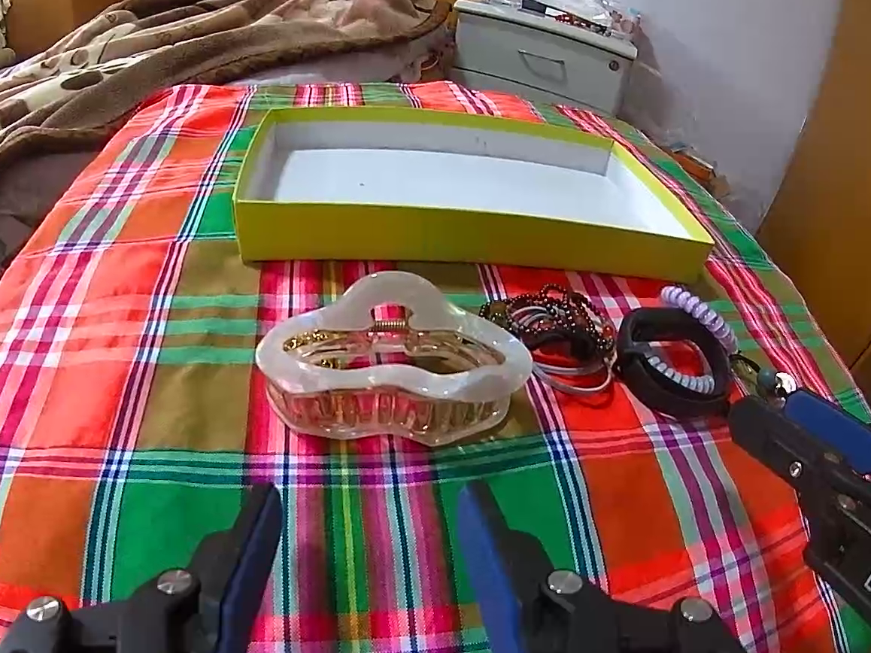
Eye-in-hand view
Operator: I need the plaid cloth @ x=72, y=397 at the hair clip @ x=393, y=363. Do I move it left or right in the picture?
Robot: Right.
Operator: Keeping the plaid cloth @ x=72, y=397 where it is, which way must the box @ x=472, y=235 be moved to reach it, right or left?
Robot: Left.
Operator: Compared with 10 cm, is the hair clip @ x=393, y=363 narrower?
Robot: Yes.
